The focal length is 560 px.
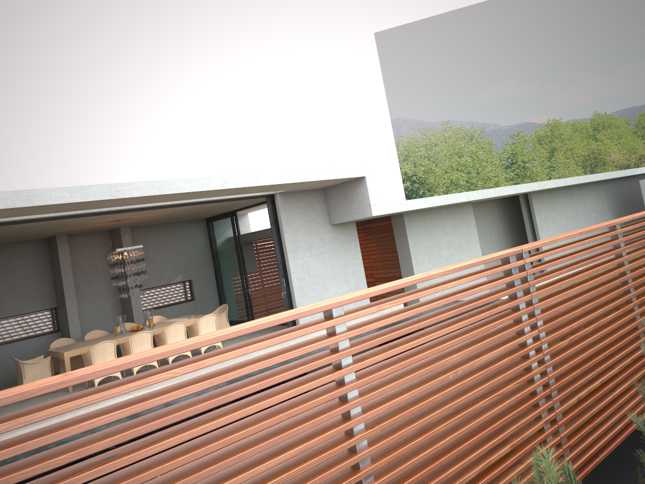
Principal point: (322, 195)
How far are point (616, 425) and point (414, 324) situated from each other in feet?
8.61

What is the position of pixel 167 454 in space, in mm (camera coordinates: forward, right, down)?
(2301, -639, 1069)

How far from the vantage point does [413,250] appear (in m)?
15.5

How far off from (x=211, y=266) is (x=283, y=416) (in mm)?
14616

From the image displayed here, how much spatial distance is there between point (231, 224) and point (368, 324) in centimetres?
1321

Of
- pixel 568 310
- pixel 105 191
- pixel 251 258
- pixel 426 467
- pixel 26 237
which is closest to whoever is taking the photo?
pixel 426 467

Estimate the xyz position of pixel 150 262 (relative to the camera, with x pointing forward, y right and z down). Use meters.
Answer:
(15.58, -4.82, 1.88)

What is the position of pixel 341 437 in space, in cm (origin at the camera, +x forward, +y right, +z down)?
(285, 10, 124)

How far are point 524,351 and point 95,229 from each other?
12.2m

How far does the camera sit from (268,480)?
8.16 feet

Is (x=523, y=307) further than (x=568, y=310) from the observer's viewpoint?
No

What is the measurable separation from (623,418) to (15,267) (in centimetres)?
1323

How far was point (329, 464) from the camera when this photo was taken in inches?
108

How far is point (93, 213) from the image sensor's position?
1029 cm

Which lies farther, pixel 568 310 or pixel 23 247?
pixel 23 247

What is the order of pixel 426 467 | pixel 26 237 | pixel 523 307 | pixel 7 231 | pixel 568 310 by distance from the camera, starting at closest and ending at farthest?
pixel 426 467 < pixel 523 307 < pixel 568 310 < pixel 7 231 < pixel 26 237

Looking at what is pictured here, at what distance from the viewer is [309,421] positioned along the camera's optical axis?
2.66 meters

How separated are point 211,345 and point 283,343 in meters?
2.23

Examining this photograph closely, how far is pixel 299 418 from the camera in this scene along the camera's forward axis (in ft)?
8.98

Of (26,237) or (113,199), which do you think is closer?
(113,199)

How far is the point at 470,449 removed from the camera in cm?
346

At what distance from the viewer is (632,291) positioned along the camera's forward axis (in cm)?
527

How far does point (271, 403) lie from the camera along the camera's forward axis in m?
2.53
